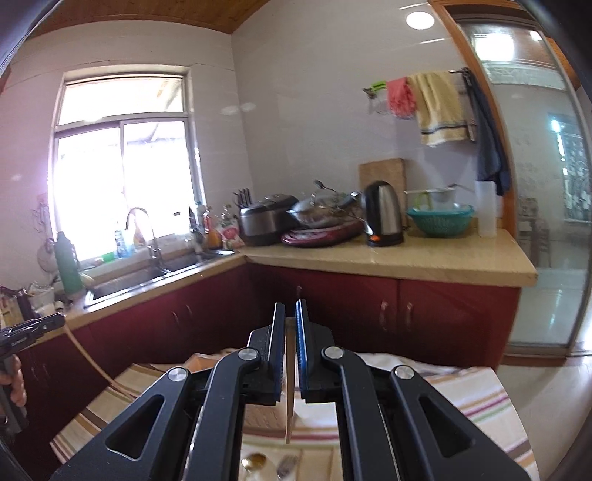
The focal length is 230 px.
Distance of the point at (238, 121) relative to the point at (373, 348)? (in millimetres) 1898 mm.
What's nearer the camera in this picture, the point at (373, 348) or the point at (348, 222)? The point at (373, 348).
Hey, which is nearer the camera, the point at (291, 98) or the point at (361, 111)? The point at (361, 111).
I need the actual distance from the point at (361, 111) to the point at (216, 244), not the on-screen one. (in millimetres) 1166 mm.
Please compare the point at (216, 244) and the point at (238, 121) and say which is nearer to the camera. The point at (216, 244).
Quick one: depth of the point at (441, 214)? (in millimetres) 668 mm.
